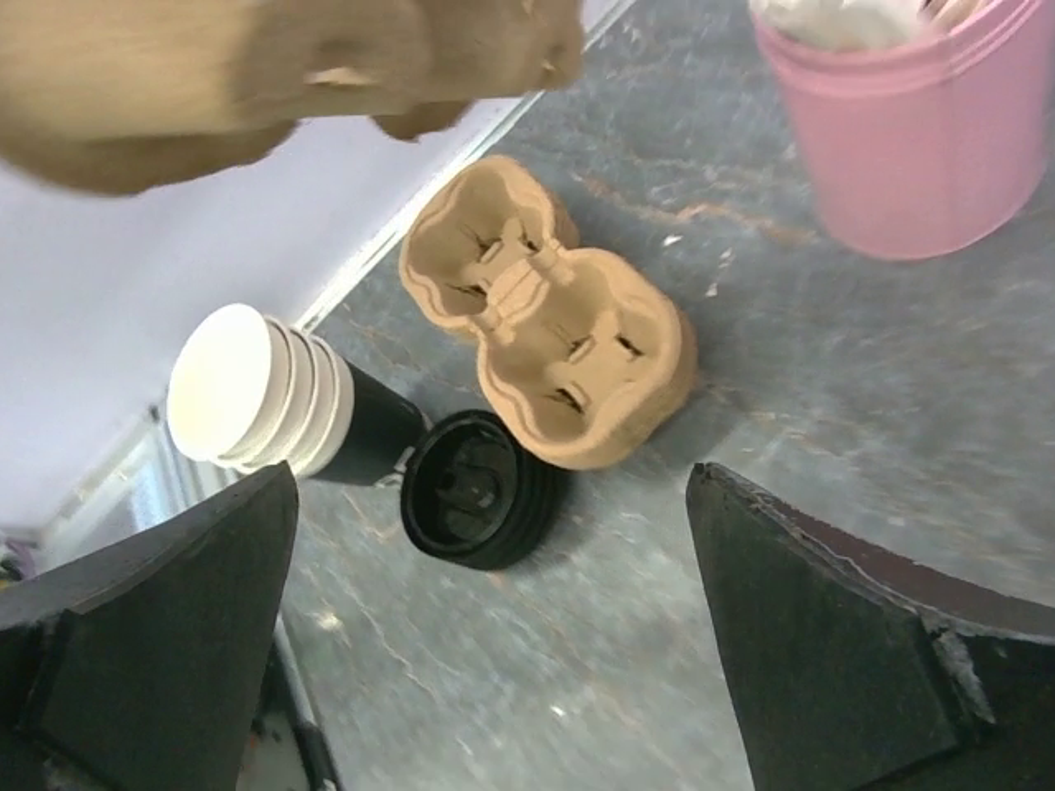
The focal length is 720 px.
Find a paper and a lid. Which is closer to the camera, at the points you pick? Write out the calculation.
Paper: at (882, 32), depth ≈ 25.0 cm
Lid: at (478, 493), depth ≈ 42.0 cm
Comparison: 25.0 < 42.0
Closer: paper
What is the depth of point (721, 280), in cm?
42.2
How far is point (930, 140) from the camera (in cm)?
28.2
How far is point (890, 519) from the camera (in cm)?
33.8
